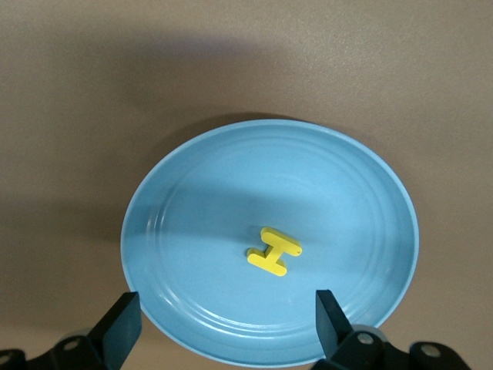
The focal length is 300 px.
The gap between the jaw tips and the blue plate at (295, 177) is about 8.4 centimetres.
